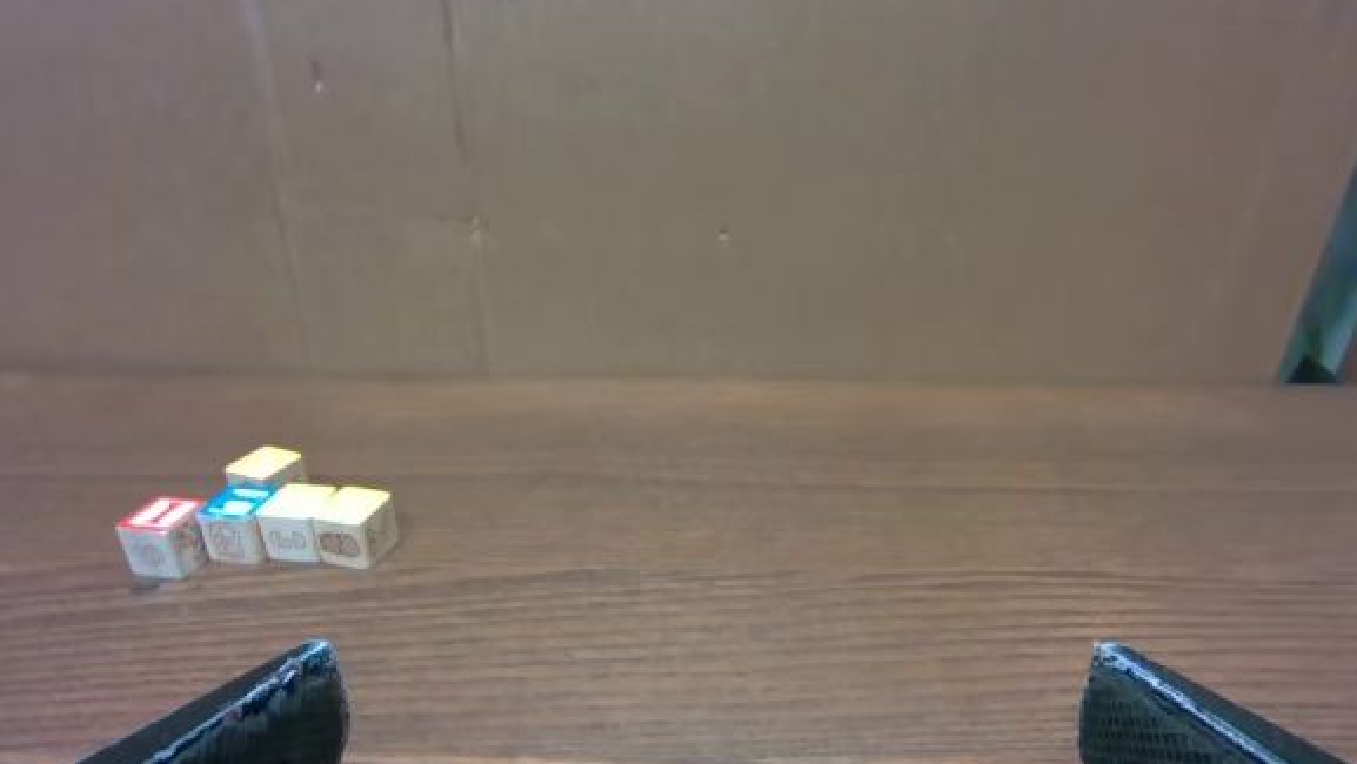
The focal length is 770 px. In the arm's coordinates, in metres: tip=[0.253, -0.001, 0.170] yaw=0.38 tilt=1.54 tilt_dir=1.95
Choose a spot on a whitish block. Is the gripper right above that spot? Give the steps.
Whitish block: at (158, 537)
Spot straight below the gripper: below the image
Offset right in the image ≈ -0.281 m
Offset up in the image ≈ 0.243 m
Image right, in the arm's axes = (cos(yaw), sin(yaw)) = (cos(0.38), sin(0.38)) = (0.929, 0.371)
Image up, in the arm's axes = (-sin(yaw), cos(yaw)) = (-0.371, 0.929)
Move = offset right × image right + offset up × image up = -0.281 × (0.929, 0.371) + 0.243 × (-0.371, 0.929) = (-0.351, 0.121) m
Target = tip + move = (0.253, -0.001) + (-0.351, 0.121) = (-0.098, 0.120) m
Length of the move = √((-0.351)² + 0.121²) = 0.371 m
Lined up (within 0.02 m)? 0.371 ≥ 0.02, so no
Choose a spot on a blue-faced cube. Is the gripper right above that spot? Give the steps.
Blue-faced cube: at (231, 525)
Spot straight below the gripper: below the image
Offset right in the image ≈ -0.251 m
Offset up in the image ≈ 0.256 m
Image right, in the arm's axes = (cos(yaw), sin(yaw)) = (cos(0.38), sin(0.38)) = (0.929, 0.371)
Image up, in the arm's axes = (-sin(yaw), cos(yaw)) = (-0.371, 0.929)
Move = offset right × image right + offset up × image up = -0.251 × (0.929, 0.371) + 0.256 × (-0.371, 0.929) = (-0.328, 0.145) m
Target = tip + move = (0.253, -0.001) + (-0.328, 0.145) = (-0.075, 0.144) m
Length of the move = √((-0.328)² + 0.145²) = 0.359 m
Lined up (within 0.02 m)? 0.359 ≥ 0.02, so no
